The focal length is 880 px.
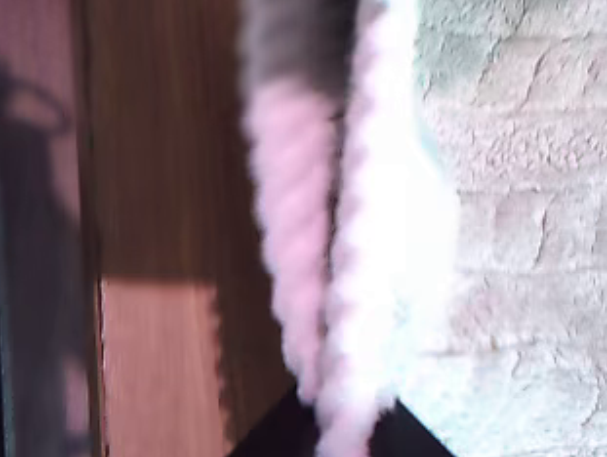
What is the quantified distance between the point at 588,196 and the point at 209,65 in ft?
0.339

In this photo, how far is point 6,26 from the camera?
3.031 feet

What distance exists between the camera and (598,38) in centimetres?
24.2

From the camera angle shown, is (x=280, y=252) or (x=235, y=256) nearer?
(x=280, y=252)

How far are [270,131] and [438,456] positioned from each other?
2.03 inches

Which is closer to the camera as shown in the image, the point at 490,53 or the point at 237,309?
the point at 237,309

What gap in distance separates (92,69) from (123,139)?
17 millimetres

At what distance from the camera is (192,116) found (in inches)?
8.04

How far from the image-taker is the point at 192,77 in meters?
0.207

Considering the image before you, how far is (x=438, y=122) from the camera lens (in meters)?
0.217

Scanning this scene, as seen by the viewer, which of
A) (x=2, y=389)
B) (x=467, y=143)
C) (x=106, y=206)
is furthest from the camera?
(x=2, y=389)

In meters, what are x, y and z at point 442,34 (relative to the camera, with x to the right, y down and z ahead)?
(0.035, -0.049, 0.223)

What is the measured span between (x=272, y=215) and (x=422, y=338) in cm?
8.7

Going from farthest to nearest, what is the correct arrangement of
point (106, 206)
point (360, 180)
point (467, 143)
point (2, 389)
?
point (2, 389), point (467, 143), point (106, 206), point (360, 180)

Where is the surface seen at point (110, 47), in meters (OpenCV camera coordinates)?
(-0.044, -0.041, 0.201)

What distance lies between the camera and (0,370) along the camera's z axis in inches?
33.29

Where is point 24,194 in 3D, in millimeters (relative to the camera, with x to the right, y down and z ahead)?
(-280, -34, 895)

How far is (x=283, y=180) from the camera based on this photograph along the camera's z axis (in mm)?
124

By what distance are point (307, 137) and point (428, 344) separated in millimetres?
90

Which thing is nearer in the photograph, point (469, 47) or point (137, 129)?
point (137, 129)

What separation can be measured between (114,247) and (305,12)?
8.3 centimetres

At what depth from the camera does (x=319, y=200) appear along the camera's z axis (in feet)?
0.398

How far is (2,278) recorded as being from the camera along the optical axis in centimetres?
86.6
